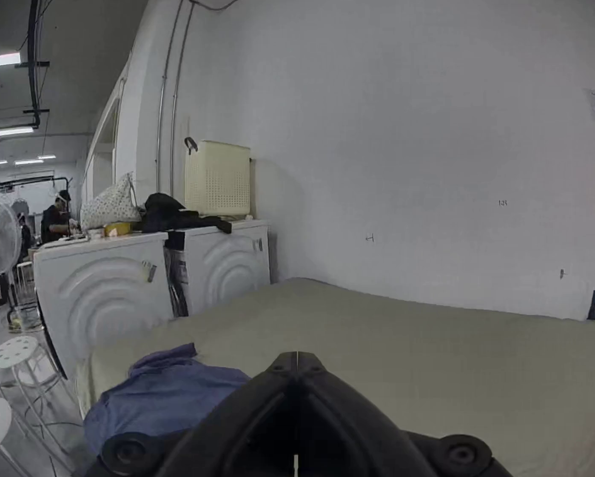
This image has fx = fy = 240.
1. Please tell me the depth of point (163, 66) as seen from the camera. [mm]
1519 mm
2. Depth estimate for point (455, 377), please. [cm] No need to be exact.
45 cm
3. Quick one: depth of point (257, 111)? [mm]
1581 mm
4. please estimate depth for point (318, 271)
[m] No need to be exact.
1.40 m
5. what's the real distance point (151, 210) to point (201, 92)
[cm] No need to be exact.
148 cm
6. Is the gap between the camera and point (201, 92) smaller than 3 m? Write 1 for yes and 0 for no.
1
